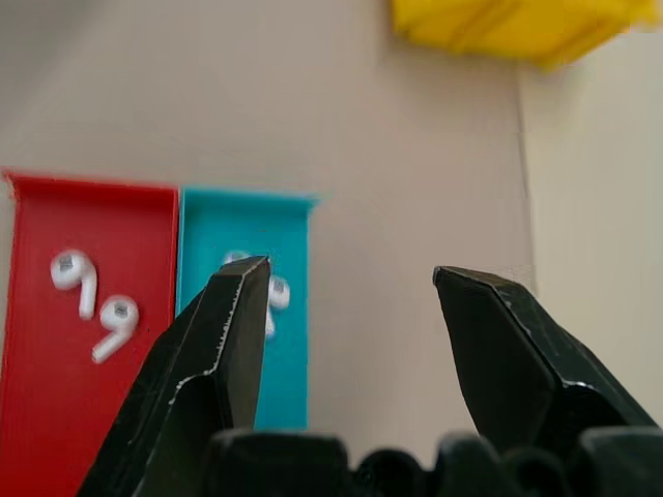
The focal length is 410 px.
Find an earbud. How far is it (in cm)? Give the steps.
Position in the image: (73, 268)
Opposite edges: (57, 254), (95, 300)
Apparent span = √((95 − 57)² + (300 − 254)²) = 60 px
True span ≈ 2.7 cm
Distance from the camera = focal length × true span / apparent span = 410 × 2.7 / 60 = 18.4 cm
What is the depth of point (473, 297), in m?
0.082
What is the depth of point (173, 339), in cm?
6.6
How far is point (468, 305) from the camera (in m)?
0.085
